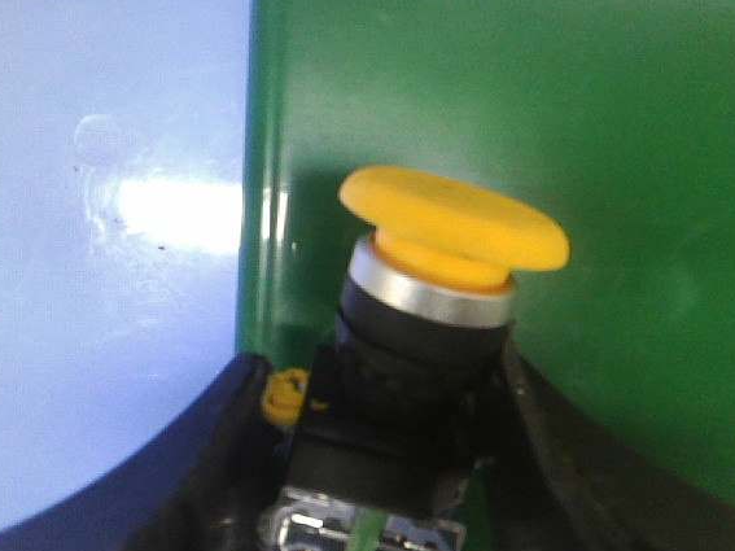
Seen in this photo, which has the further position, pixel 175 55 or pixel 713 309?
pixel 175 55

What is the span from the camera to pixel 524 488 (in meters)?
0.094

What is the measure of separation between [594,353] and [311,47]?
102 mm

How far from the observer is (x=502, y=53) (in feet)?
0.495

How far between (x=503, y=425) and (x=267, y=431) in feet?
0.135

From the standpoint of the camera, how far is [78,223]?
21.2 cm

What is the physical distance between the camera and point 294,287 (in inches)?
6.05

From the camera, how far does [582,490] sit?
0.254 ft

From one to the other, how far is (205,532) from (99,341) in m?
0.147

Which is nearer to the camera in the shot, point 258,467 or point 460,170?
point 258,467

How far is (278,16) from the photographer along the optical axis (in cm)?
14.7

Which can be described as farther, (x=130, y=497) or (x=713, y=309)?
(x=713, y=309)

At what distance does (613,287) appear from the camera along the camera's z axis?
158 mm

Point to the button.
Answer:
(434, 311)

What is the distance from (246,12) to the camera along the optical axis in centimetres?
20.8

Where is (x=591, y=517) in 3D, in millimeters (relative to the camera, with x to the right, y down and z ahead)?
(26, 28, 74)

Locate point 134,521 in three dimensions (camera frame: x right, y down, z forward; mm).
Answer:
(-25, 26, 69)

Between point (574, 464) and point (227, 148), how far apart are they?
163 mm
